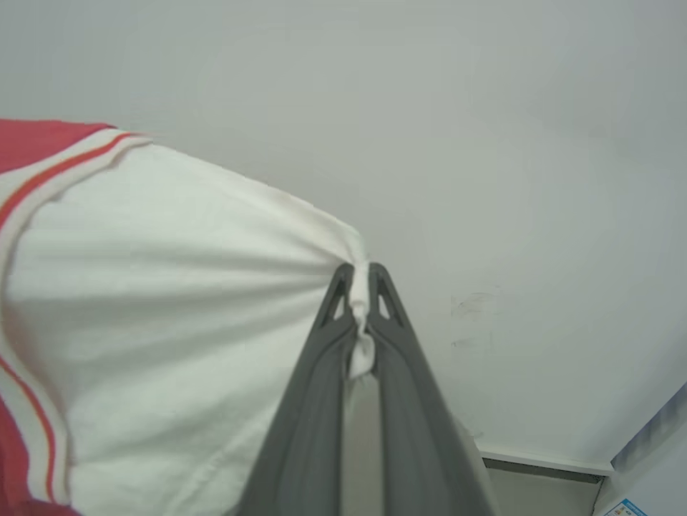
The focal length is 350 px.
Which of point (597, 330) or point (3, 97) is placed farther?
point (597, 330)

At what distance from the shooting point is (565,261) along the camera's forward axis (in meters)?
0.594

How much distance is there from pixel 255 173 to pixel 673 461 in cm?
100.8

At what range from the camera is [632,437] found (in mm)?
783

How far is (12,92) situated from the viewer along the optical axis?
53.1 cm

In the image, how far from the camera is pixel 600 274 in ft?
1.964

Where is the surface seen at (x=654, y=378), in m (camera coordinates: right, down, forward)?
(0.664, 0.257, 0.699)

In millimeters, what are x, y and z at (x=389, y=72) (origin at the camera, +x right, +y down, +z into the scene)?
(65, -262, 485)

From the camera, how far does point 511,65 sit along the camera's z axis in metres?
0.468

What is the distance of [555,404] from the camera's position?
74.8 centimetres

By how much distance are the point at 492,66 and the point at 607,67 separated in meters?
0.161

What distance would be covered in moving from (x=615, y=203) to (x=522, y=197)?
156 millimetres

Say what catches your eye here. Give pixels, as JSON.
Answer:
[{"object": "garment", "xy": [173, 287]}]

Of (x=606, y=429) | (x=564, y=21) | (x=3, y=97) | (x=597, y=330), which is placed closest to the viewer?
(x=564, y=21)

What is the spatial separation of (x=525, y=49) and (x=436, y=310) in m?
0.440

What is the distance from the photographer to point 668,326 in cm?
63.8

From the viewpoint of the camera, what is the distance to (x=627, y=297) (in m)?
0.615

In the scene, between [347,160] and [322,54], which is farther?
[347,160]
